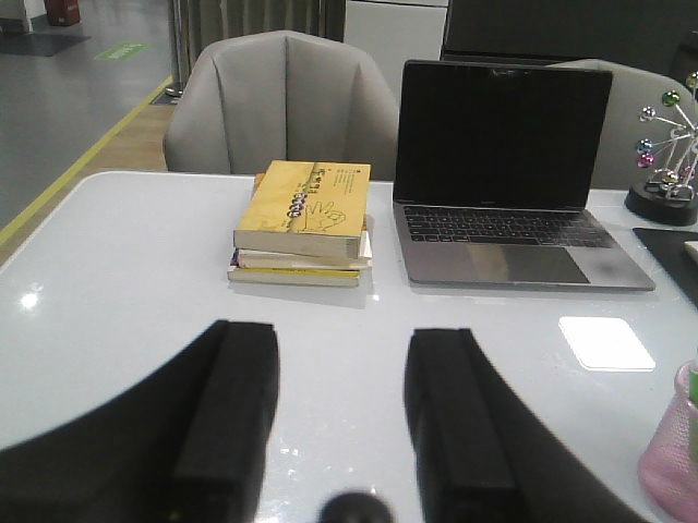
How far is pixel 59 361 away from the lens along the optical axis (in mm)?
502

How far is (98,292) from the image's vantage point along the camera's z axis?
23.33 inches

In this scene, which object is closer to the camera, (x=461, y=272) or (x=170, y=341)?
(x=170, y=341)

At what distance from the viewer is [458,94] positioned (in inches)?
29.89

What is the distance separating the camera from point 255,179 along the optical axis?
795mm

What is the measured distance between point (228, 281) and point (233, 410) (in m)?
0.555

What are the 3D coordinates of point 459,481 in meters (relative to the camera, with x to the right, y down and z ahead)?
(0.015, 0.032, 0.071)

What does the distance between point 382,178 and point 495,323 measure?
0.551 m

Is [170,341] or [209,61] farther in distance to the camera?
[209,61]

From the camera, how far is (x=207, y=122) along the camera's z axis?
3.441 feet

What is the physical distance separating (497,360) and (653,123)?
743mm

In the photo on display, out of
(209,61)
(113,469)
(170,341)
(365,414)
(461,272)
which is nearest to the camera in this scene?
(113,469)

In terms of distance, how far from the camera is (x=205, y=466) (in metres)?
0.074

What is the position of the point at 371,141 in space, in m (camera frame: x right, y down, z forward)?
(0.044, -0.195, 1.083)

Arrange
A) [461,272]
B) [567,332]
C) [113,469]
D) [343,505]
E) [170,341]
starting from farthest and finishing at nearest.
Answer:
[461,272], [567,332], [170,341], [343,505], [113,469]

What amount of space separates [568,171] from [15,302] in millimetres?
742

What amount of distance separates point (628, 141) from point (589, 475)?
112.3cm

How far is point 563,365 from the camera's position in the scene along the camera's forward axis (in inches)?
21.20

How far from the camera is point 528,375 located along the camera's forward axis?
524mm

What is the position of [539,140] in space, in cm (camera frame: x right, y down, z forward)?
(27.8, -14.3, 79.0)

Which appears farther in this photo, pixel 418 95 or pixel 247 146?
pixel 247 146

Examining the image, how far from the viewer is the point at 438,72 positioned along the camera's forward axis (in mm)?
747

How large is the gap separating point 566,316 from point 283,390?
332 millimetres
